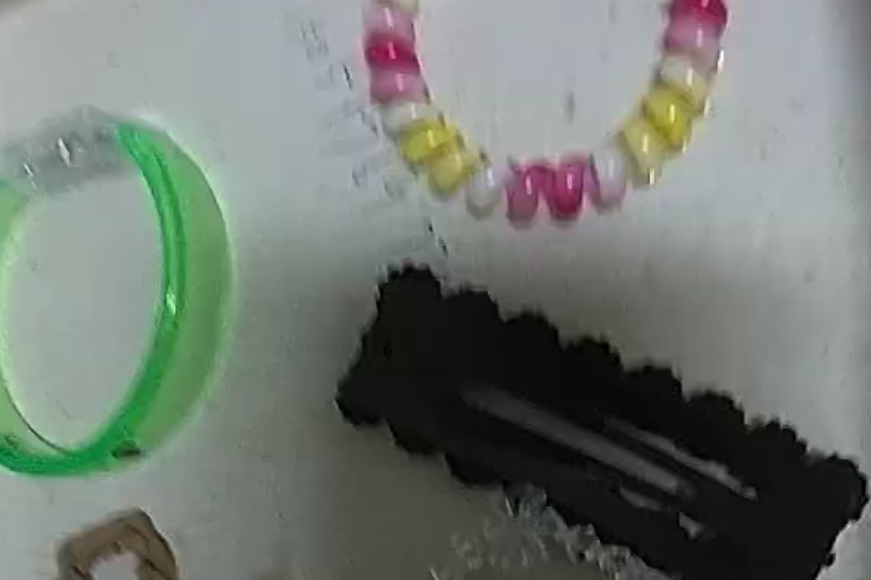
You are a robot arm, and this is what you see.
**Question:** Locate the black scalloped snap hair clip and estimate the distance from the camera (millimetres).
**Answer:** (606, 426), 129 millimetres

